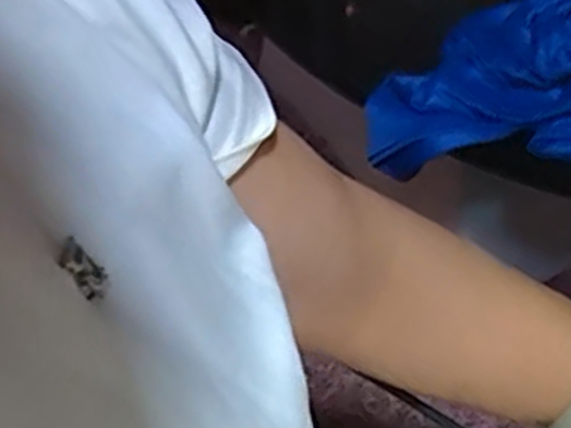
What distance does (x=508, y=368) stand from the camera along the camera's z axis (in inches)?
14.90

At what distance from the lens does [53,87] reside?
21.8cm

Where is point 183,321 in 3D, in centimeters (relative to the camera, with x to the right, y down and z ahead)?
(-2.3, 2.6, 23.0)

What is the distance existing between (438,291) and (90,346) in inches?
8.08

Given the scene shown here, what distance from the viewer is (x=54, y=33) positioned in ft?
0.727

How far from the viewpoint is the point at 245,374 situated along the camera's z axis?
0.241 metres

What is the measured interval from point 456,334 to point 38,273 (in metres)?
0.224

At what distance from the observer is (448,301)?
1.239 ft

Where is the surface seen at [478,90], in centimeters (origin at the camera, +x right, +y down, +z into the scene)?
(17.4, -11.2, 77.2)

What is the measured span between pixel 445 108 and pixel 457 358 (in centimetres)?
42.5

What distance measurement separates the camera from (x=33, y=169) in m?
0.205

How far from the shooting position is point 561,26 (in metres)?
0.731

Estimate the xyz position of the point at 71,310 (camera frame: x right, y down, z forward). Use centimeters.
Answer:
(-4.2, 1.9, 19.8)

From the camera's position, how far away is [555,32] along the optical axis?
73.0cm

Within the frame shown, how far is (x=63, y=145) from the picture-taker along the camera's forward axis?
214 mm
